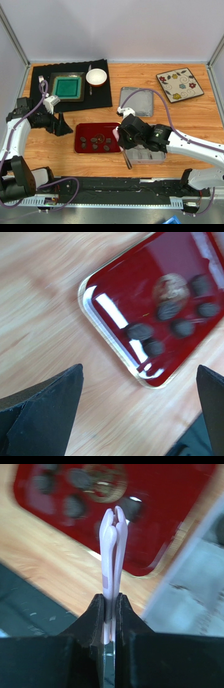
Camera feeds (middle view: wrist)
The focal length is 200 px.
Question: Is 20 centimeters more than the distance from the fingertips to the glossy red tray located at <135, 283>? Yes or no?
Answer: Yes.

